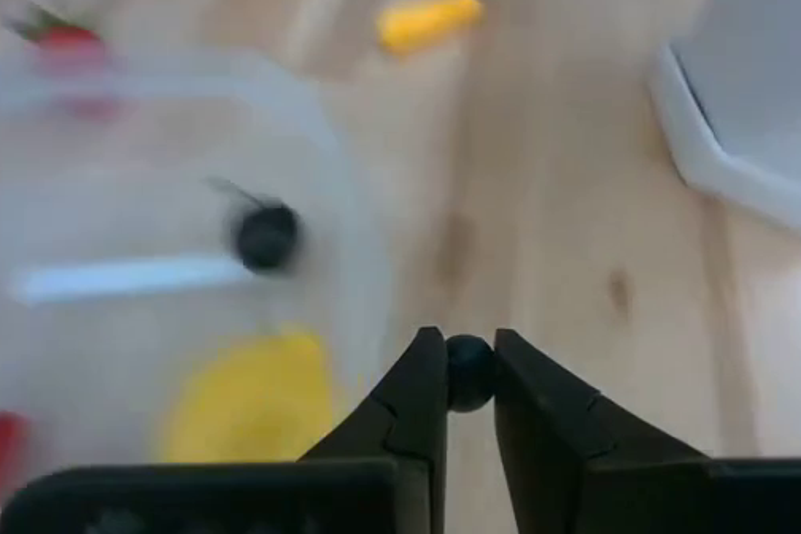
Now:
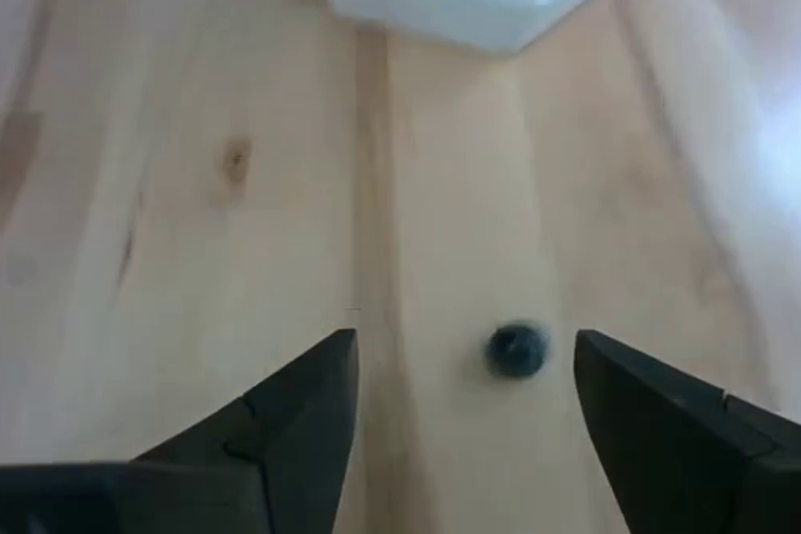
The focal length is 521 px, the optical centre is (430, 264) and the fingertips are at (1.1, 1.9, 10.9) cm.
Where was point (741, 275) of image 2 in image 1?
out of view
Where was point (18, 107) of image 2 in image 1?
[455, 209]
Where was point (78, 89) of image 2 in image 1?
[496, 202]
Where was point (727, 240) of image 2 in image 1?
out of view
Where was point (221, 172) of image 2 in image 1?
[608, 295]
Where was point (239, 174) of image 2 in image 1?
[623, 299]
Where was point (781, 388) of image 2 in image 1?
out of view
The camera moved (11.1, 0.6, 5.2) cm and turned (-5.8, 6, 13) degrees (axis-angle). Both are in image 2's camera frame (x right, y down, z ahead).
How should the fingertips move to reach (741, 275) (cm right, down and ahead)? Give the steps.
Match in image 1: out of view, so can't triangulate
Depth ~ 15.6 cm
Right of the camera = (x - centre x) * depth / focal length = (741 - 430) * 15.6 / 521 = 9.3 cm
Down from the camera = (y - centre y) * depth / focal length = (275 - 264) * 15.6 / 521 = 0.3 cm
From the fingertips = (right, down, depth) - fingertips = (9.3, 0.3, 15.6) - (1.1, 1.9, 10.9) = (8.2, -1.6, 4.7) cm
If I closed now, would that point be between the fingertips? no
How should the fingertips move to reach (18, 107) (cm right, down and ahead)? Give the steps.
Match in image 1: (455, 209)
Lens distortion: small
Without the rotation = (455, 209) rotated by (5.8, -6, -13) degrees = (381, 157)
Shift in x = 381 - 18 = 363 px
Pixels from centre = 381 - 430 = -49 px
Depth = (focal length * move right - pixels from centre * move ahead) / shift = (521 * 11.1 - (-49) * 5.2) / 363 = (5783.1 - (-254.8)) / 363 = 6037.9 / 363 = 16.6 cm
Right of the camera ~ -13.3 cm
Down from the camera ~ -5.1 cm
From the fingertips = (right, down, depth) - fingertips = (-13.3, -5.1, 16.6) - (1.1, 1.9, 10.9) = (-14.4, -7.0, 5.7) cm
If I closed now, would that point be between the fingertips? no
